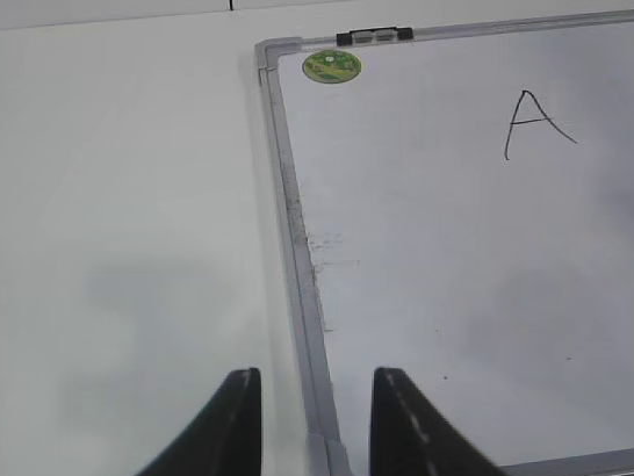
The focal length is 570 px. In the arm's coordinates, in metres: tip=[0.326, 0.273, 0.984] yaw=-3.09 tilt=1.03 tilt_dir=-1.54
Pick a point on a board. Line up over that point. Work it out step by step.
Board: pixel (480, 192)
Going straight down, the gripper lands: below the image
Offset right in the image ≈ 0.135 m
Offset up in the image ≈ 0.266 m
Image right, in the arm's axes = (cos(yaw), sin(yaw)) = (cos(-3.09), sin(-3.09)) = (-0.999, -0.052)
Image up, in the arm's axes = (-sin(yaw), cos(yaw)) = (0.052, -0.999)
Move = offset right × image right + offset up × image up = 0.135 × (-0.999, -0.052) + 0.266 × (0.052, -0.999) = (-0.121, -0.273) m
New position = tip + move = (0.326, 0.273) + (-0.121, -0.273) = (0.205, 0.000) m
Distance to move = √((-0.121)² + (-0.273)²) = 0.299 m
Lined up to begin with (within 0.02 m)? 0.299 ≥ 0.02, so no
